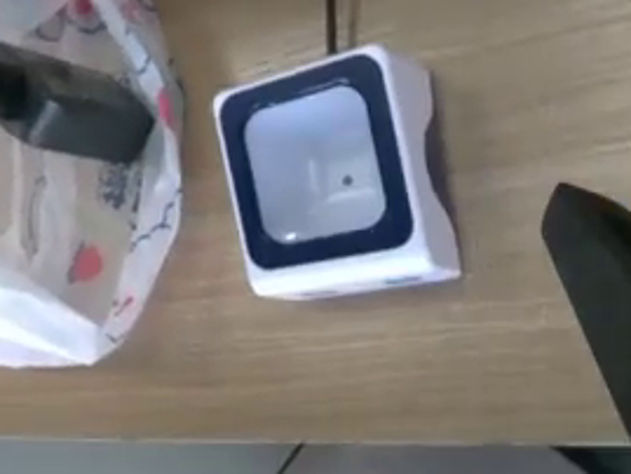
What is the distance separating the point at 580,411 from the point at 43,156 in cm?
35.8

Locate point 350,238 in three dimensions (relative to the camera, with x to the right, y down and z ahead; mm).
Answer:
(14, 0, 345)

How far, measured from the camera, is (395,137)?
1.110 feet

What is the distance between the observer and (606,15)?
1.157 feet

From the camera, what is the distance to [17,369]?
491 mm

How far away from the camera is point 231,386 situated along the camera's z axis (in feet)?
1.381

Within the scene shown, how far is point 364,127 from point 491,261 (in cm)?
8.6

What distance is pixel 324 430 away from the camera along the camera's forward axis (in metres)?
0.397

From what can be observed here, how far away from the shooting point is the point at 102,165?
1.547 feet

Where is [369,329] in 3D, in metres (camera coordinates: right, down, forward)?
(0.025, 0.046, 0.389)

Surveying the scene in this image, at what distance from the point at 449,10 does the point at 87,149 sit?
20.5 cm

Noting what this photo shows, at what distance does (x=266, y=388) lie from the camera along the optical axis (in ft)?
1.351

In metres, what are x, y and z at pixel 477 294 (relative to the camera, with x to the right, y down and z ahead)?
(0.071, 0.026, 0.369)

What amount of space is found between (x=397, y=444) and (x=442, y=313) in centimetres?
6.9

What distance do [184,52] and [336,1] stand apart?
0.098 metres

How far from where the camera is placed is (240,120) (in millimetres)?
365

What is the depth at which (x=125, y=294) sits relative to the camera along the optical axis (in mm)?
430

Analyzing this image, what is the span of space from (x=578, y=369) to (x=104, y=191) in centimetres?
28.3
